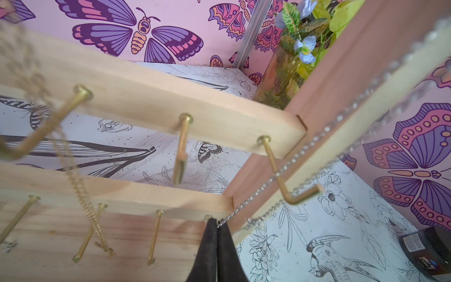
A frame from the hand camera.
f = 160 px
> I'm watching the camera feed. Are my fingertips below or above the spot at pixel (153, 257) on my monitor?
In the image, the fingertips are above the spot at pixel (153, 257).
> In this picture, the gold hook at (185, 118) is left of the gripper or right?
Should be left.
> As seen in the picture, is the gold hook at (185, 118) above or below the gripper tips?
The gold hook at (185, 118) appears above the gripper tips in the picture.
